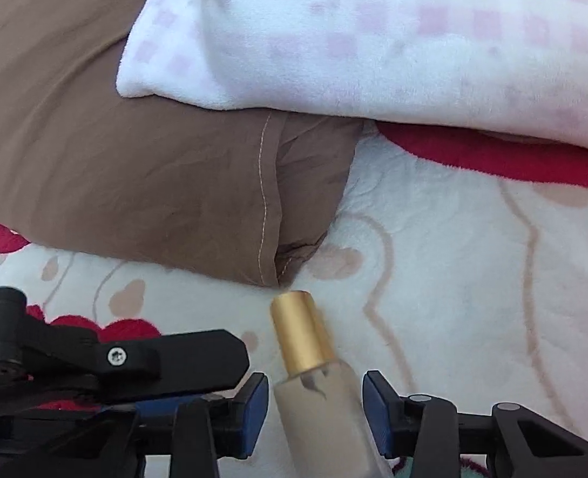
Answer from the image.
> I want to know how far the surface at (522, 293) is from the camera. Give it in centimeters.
16.7 cm.
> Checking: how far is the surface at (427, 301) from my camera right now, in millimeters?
184 mm.
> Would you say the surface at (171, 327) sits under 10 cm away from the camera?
No.
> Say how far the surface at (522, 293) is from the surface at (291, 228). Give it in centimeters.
13.0 cm.
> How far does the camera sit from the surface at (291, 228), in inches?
9.1 in.
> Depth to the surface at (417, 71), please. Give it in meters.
0.167 m.
